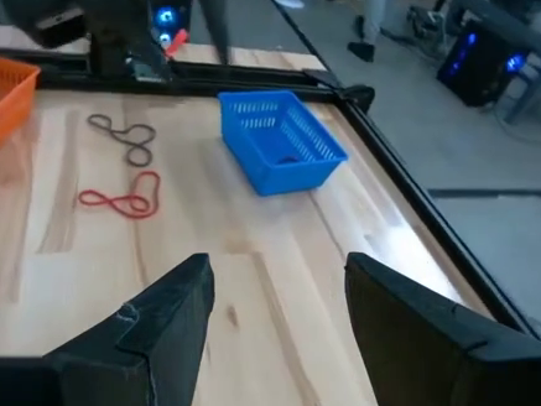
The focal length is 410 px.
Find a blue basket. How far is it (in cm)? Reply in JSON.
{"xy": [287, 151], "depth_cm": 54.9}
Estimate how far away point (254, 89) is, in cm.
63.7
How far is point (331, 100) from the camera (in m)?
0.679
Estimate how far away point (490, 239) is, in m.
1.894
